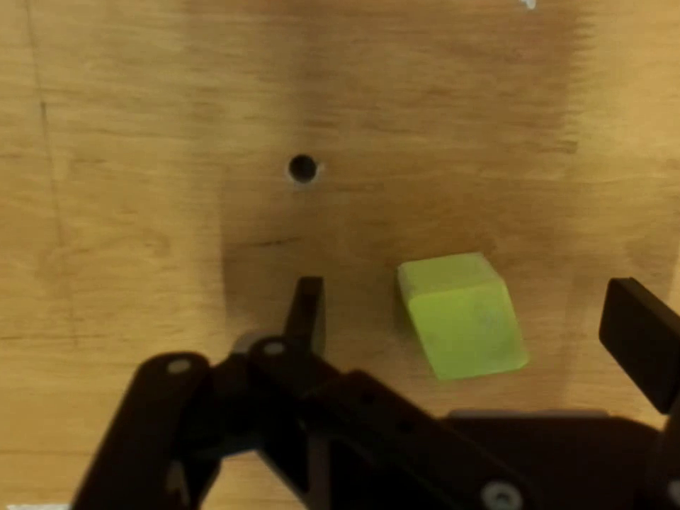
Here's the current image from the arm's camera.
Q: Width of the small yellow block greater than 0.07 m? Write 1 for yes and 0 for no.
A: 0
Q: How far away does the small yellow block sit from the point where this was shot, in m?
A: ~0.151 m
